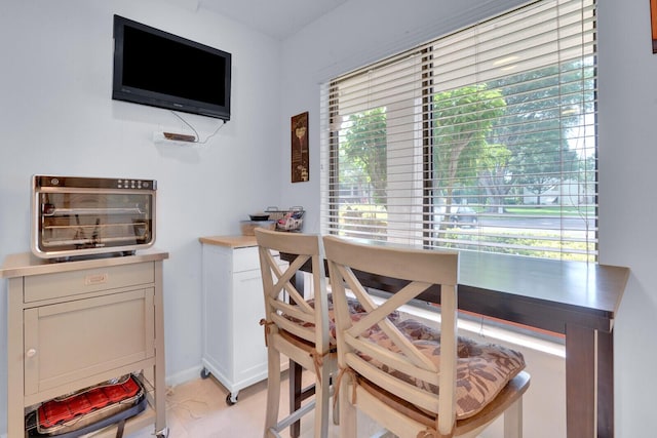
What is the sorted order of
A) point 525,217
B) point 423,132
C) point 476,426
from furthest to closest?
point 423,132
point 525,217
point 476,426

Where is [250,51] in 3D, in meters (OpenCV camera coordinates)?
(-0.62, -1.33, 2.48)

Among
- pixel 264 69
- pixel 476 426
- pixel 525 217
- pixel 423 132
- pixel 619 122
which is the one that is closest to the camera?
pixel 476 426

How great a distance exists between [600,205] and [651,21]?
670mm

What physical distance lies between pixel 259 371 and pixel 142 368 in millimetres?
705

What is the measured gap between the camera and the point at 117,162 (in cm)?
187

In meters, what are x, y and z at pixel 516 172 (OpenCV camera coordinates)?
(0.89, -0.22, 1.47)

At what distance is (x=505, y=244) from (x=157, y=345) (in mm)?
1796

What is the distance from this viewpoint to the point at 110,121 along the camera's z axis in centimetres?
185

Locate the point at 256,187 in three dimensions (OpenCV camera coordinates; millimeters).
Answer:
(-588, -259, 2533)

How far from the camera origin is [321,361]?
1.09 m

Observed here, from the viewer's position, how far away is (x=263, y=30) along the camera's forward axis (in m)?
2.51

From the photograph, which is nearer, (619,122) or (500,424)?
(619,122)

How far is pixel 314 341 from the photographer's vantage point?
1.13 meters

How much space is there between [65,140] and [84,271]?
831 millimetres

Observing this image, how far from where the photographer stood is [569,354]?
2.42ft

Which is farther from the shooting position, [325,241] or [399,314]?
[399,314]

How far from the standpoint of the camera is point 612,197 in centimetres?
119

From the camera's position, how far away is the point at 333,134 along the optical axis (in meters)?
2.41

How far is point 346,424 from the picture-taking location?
3.25ft

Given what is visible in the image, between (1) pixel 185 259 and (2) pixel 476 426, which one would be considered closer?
(2) pixel 476 426

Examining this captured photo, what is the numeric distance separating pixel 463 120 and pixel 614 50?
0.61m

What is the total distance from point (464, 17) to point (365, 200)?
1144 millimetres
